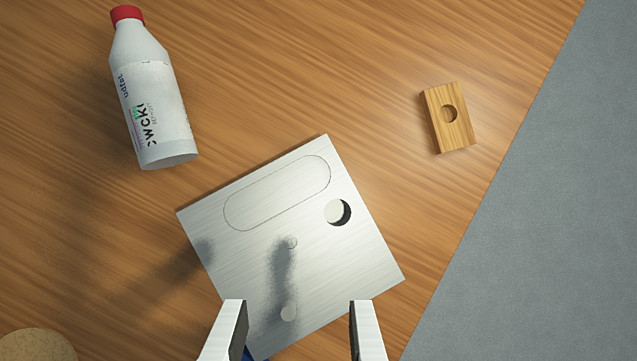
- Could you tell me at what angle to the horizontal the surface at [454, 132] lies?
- 0°
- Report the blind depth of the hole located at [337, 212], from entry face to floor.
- 4.2 cm
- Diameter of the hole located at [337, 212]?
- 2.8 cm
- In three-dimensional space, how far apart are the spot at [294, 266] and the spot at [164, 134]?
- 17.9 cm
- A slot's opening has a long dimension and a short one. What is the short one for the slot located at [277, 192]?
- 3.9 cm
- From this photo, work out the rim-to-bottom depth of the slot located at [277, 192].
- 0.5 cm
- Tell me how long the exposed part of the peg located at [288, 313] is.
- 1.9 cm
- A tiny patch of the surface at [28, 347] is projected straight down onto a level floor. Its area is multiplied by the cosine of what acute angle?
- 0°
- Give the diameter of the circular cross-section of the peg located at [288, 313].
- 1.4 cm
